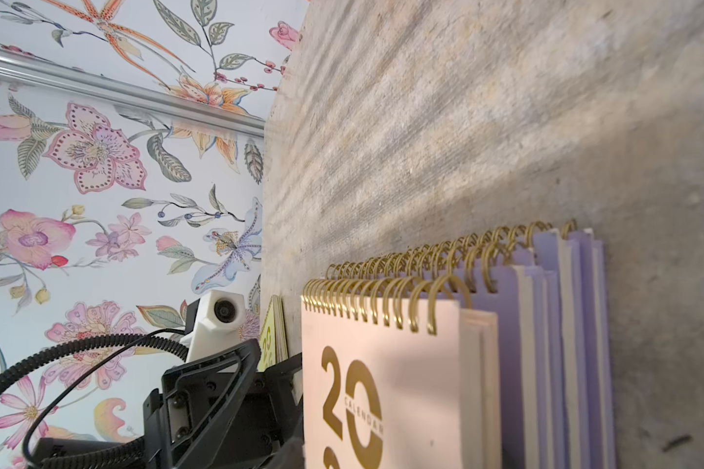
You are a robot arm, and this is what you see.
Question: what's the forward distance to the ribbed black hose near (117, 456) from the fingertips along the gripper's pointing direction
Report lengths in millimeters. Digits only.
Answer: 90

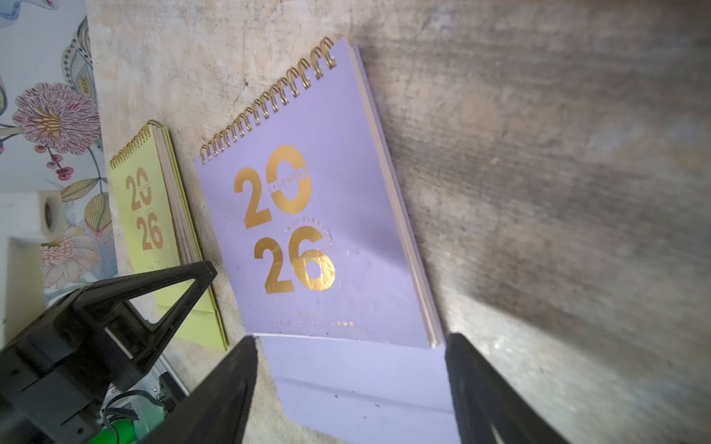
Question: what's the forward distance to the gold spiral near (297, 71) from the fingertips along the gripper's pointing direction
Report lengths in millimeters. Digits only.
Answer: 84

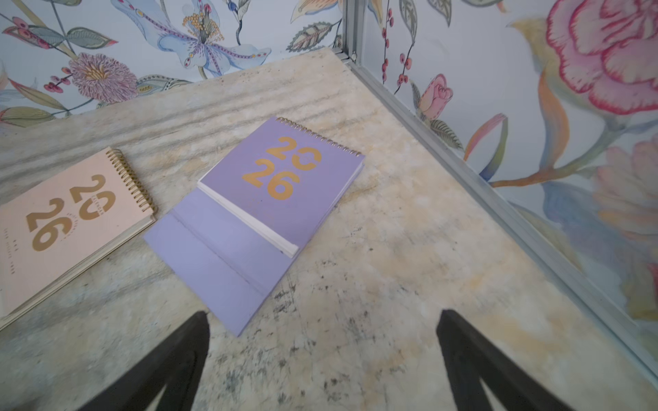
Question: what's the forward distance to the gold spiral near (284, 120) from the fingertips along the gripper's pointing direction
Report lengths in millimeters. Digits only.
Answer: 278

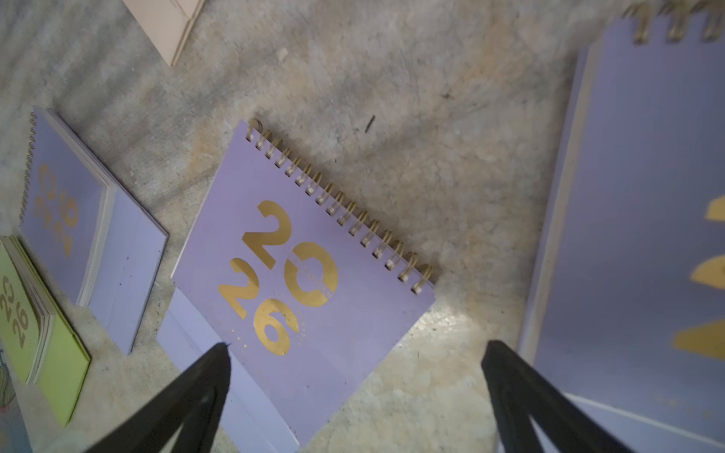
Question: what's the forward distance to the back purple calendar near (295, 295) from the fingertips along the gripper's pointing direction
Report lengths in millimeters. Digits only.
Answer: 59

